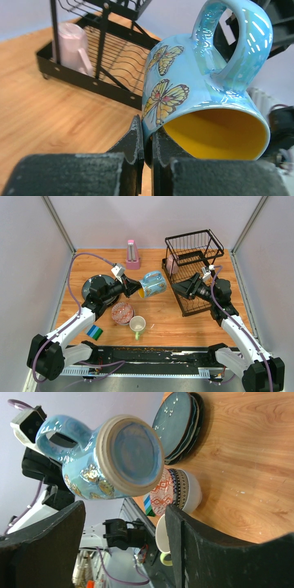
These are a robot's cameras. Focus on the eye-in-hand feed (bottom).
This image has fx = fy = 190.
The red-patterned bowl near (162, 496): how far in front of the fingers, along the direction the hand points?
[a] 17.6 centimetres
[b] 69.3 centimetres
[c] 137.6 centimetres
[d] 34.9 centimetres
[a]
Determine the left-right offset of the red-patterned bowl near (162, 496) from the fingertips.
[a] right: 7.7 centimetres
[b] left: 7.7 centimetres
[a]
